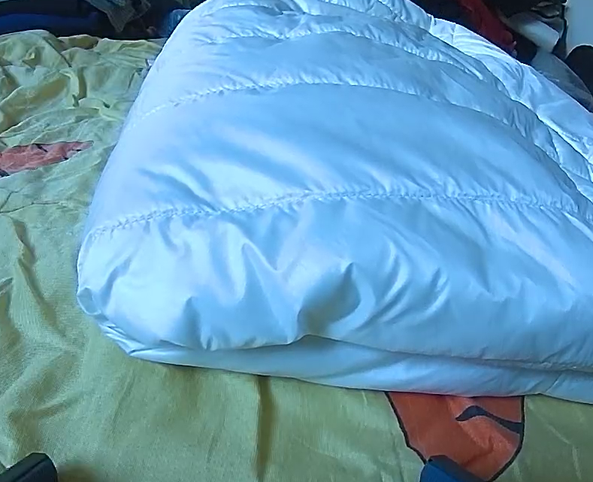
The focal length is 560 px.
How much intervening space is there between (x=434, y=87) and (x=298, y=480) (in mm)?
157

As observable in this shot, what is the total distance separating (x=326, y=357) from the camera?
0.564 feet

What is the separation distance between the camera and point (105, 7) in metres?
0.64

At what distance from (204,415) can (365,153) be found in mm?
96

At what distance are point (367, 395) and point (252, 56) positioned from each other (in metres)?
0.14

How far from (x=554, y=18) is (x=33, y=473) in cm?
211.2

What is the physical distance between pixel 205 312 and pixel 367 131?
0.08 meters

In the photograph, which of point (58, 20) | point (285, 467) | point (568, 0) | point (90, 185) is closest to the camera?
point (285, 467)

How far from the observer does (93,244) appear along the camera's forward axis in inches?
6.46

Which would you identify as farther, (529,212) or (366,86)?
(366,86)

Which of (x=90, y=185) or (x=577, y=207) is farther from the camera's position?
(x=90, y=185)

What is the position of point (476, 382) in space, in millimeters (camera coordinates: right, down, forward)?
(62, 46, 180)

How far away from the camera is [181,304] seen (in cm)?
15.5

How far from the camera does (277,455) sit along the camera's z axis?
0.16m

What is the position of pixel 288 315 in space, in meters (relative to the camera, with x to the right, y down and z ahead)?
(-0.002, 0.020, 0.155)

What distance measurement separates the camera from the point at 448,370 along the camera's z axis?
177 millimetres

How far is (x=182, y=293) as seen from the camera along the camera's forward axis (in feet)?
0.51

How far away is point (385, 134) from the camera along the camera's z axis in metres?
0.18

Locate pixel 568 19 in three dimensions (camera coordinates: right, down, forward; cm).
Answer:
(104.8, -88.0, 187.6)

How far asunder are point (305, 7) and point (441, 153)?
18.5 centimetres

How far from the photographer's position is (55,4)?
612 millimetres

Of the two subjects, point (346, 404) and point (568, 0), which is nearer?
point (346, 404)

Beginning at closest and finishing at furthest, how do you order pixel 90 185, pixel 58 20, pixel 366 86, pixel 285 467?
pixel 285 467 → pixel 366 86 → pixel 90 185 → pixel 58 20
